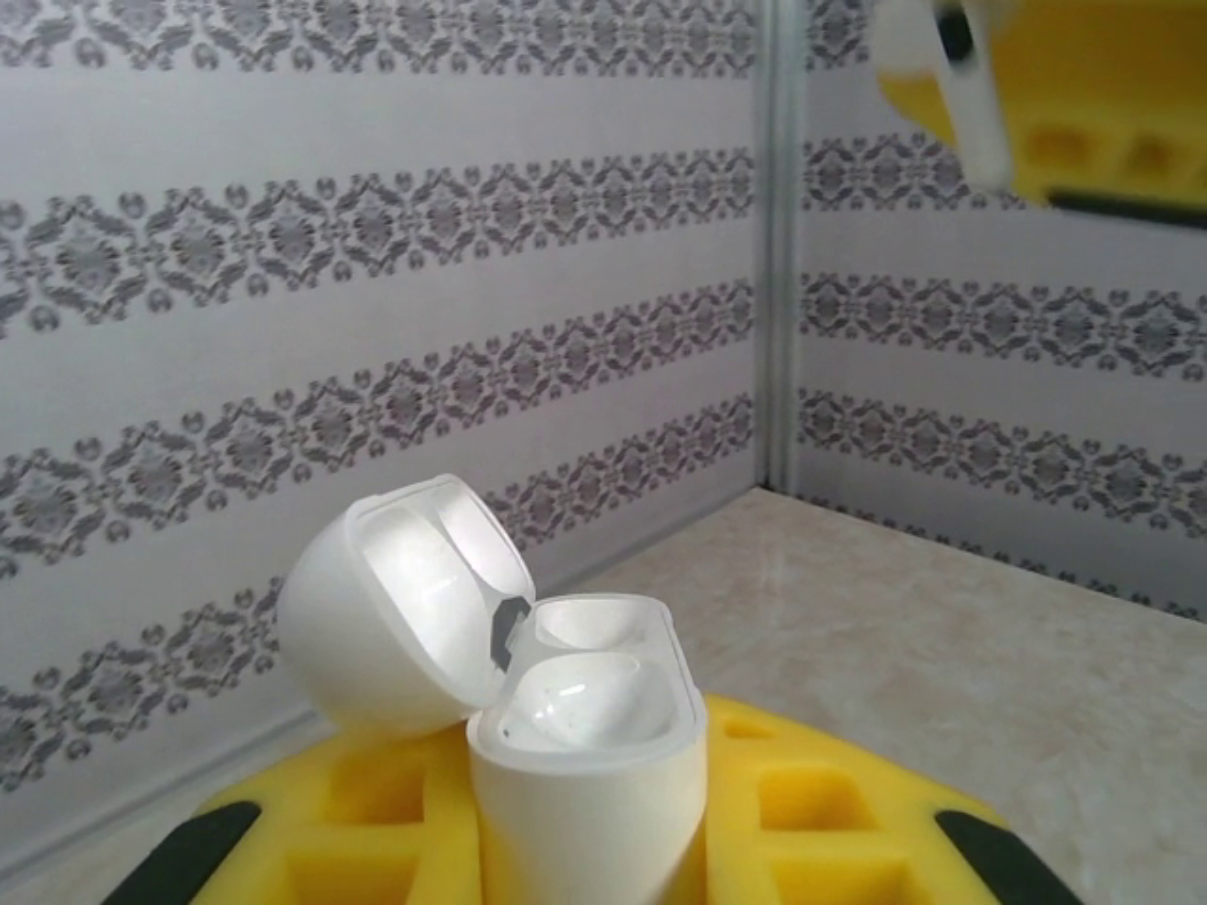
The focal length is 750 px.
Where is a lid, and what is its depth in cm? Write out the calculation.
Position in the image: (404, 604)
Edges: (341, 517), (475, 711)
Size in pixels = √((475 - 341)² + (711 - 517)²) = 236 px
Physical size ≈ 2.1 cm
Distance = focal length × physical size / size in pixels = 750 × 2.1 / 236 = 6.7 cm
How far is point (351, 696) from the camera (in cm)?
6.5
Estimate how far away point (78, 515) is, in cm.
44.6
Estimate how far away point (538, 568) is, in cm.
70.5
